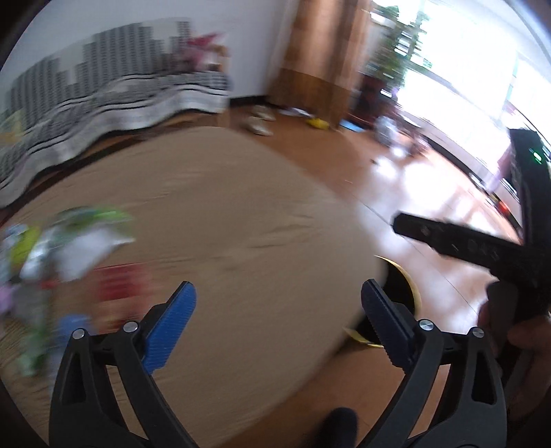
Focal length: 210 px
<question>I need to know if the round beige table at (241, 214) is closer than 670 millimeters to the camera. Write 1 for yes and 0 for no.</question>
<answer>1</answer>
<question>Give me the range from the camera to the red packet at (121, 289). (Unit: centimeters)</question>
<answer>Around 16.1 centimeters</answer>
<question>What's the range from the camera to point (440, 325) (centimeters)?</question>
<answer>Around 62.1 centimeters</answer>
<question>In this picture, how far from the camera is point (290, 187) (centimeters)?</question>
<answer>Around 34.0 centimeters</answer>
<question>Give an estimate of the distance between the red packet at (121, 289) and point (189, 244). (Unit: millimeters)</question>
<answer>Around 101 millimeters</answer>
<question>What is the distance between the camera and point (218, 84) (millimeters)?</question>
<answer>Around 889 millimeters</answer>
